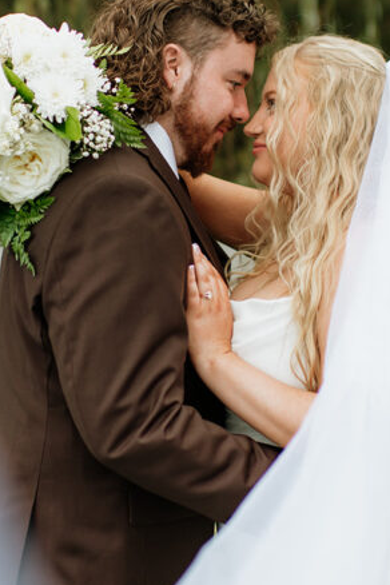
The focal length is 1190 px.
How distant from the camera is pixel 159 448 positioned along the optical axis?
1637mm

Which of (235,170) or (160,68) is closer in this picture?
(160,68)

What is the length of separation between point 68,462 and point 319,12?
3.39m

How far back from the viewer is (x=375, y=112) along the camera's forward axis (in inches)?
75.1

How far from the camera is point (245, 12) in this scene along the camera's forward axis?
6.42 ft

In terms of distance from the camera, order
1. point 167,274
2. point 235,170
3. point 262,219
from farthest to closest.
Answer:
1. point 235,170
2. point 262,219
3. point 167,274

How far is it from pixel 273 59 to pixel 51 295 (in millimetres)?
609

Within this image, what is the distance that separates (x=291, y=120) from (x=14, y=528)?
78cm

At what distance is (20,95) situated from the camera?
171 cm

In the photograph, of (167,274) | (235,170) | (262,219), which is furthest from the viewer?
(235,170)

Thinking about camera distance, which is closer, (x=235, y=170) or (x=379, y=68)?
(x=379, y=68)

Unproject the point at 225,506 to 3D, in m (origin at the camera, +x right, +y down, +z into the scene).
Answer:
(0.04, 0.30, 1.70)

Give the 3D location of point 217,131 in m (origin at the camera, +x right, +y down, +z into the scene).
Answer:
(0.04, -0.27, 2.01)

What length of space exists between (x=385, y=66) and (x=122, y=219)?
56 centimetres

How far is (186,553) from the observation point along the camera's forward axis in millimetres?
1899

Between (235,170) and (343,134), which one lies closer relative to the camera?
(343,134)

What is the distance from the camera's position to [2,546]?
185cm

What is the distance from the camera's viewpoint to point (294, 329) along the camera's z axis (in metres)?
1.87

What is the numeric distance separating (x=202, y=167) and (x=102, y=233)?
480mm

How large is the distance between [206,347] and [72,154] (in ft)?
1.16

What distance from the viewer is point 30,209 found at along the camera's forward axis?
1.76 meters

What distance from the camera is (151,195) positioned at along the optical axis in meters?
1.70

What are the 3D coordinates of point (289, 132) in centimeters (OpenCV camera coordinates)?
(16, -26, 194)
